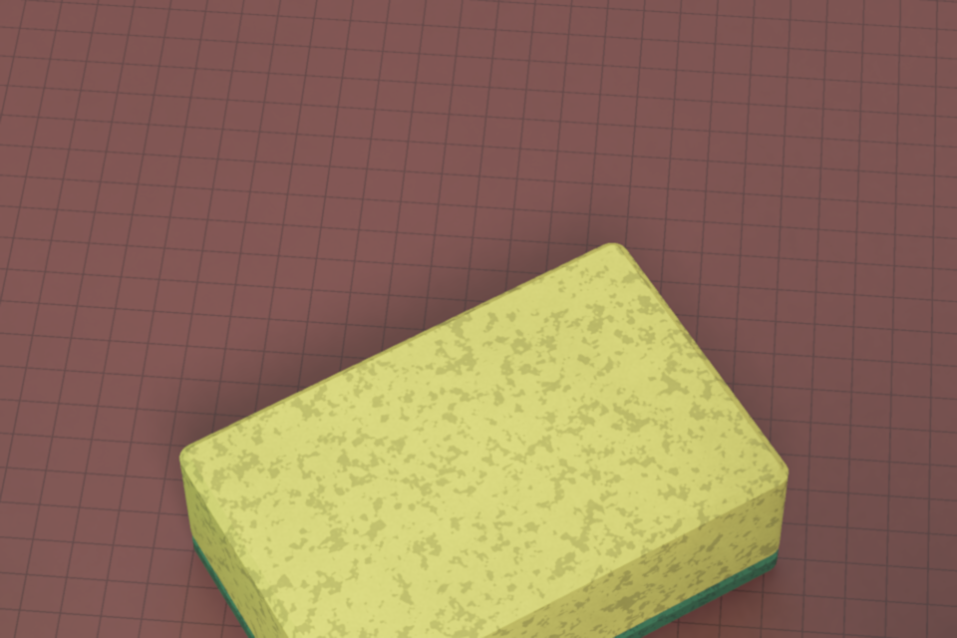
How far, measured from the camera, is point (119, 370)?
0.778m

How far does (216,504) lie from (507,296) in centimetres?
8.1

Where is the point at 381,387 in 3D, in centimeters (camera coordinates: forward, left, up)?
(72.7, 2.1, -1.5)

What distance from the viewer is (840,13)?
2.740 ft

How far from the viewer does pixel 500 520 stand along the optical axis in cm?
70.8

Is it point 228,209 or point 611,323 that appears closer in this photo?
point 611,323

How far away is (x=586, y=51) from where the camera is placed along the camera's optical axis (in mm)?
829

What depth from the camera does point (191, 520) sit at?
736 millimetres

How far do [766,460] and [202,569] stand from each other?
0.425ft

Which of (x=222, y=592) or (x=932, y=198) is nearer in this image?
(x=222, y=592)

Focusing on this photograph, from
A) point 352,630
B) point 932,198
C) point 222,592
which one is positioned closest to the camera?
point 352,630

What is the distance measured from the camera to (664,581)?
0.720 meters

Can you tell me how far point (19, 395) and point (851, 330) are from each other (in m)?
0.194

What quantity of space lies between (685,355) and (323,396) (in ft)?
0.260

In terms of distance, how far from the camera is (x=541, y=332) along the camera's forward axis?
0.734 meters

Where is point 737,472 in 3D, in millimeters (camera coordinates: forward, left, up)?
(714, -55, -33)

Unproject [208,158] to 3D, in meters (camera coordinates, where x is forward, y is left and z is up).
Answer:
(0.812, 0.065, 0.039)

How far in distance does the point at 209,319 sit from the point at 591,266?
0.321 feet

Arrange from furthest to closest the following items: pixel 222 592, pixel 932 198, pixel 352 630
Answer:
pixel 932 198 → pixel 222 592 → pixel 352 630

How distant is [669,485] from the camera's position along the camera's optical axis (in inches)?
28.03

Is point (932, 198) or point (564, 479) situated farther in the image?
point (932, 198)

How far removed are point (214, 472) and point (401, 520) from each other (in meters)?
0.042

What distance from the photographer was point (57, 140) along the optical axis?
815mm
